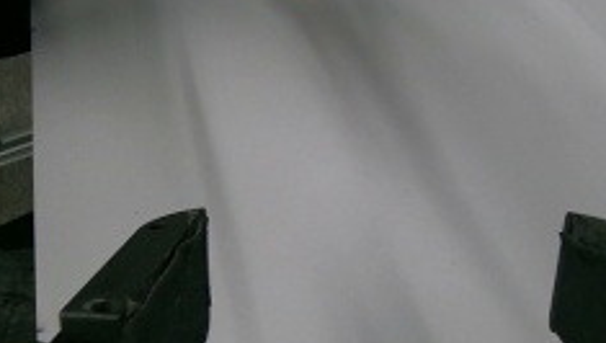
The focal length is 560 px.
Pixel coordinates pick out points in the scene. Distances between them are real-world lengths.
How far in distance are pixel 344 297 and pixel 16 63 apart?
133.1 cm

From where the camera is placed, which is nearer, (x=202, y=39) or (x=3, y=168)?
(x=202, y=39)

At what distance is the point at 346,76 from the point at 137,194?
10.9cm

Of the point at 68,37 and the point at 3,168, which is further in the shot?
the point at 3,168

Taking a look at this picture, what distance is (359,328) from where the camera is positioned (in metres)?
0.187

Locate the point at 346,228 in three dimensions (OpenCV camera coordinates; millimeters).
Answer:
(17, 22, 213)

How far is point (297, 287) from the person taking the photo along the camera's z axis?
0.202m

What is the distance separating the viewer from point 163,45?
31.2 cm

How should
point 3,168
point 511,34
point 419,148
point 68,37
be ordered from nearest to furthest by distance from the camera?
1. point 419,148
2. point 511,34
3. point 68,37
4. point 3,168

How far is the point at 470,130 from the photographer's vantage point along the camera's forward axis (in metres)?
0.231

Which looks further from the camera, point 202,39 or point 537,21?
point 202,39

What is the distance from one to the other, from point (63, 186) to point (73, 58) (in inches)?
3.74

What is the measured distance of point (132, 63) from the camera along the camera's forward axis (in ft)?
1.008

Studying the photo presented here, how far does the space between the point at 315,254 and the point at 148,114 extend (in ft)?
0.398

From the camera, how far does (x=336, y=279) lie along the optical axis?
0.201 metres

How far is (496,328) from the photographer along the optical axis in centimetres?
17.7

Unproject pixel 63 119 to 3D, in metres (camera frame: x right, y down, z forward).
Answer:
(-0.120, -0.026, 0.289)

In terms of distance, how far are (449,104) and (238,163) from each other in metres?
0.095

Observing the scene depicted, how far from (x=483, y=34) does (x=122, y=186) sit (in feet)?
0.593

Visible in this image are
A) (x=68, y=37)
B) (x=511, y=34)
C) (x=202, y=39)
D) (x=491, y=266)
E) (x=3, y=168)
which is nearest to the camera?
(x=491, y=266)

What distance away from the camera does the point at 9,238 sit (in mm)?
386

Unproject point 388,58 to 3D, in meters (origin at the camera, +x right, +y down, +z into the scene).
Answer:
(0.041, -0.054, 0.269)

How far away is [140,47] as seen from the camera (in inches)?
12.39
